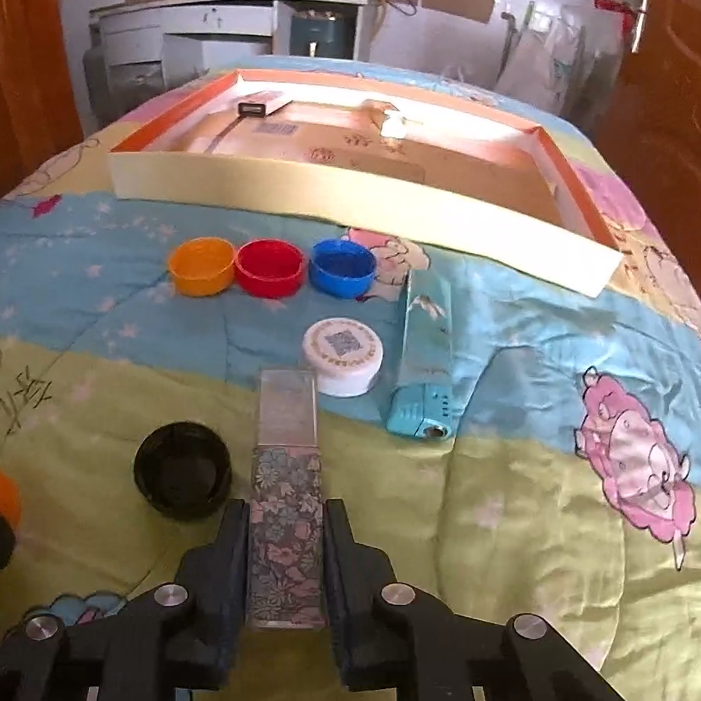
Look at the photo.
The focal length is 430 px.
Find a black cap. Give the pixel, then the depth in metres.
183,469, 0.13 m
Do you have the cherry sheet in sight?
no
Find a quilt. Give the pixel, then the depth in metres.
505,482, 0.13 m
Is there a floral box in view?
yes
